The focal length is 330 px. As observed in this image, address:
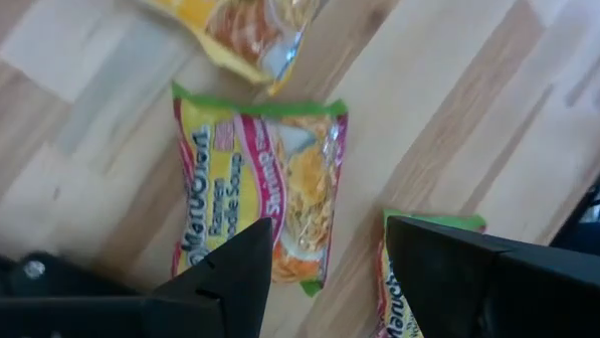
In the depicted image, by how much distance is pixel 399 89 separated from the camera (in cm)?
26.9

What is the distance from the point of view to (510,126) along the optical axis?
32.1 centimetres

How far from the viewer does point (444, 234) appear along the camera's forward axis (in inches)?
3.08

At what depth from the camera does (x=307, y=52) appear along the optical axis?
9.31 inches

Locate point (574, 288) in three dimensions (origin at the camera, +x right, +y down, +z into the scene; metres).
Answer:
(0.034, 0.015, 0.039)

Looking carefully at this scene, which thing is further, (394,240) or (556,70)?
(556,70)

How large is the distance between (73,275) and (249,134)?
0.13 meters

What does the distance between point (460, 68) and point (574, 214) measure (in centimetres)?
23.6

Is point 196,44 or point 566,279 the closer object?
point 566,279

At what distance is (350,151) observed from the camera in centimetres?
26.4

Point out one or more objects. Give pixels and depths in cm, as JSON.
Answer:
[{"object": "nearer-to-centre green-and-pink packet", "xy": [261, 193], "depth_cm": 19.8}]

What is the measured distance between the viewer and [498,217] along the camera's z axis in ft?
1.12

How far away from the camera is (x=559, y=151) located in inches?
13.93

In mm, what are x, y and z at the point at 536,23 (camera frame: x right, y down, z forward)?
(223, -137, 307)

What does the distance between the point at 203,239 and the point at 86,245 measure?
3.31 inches

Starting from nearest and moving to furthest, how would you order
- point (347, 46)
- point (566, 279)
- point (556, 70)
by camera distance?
point (566, 279) → point (347, 46) → point (556, 70)

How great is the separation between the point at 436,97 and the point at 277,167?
168 mm

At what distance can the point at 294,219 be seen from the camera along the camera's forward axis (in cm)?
20.9
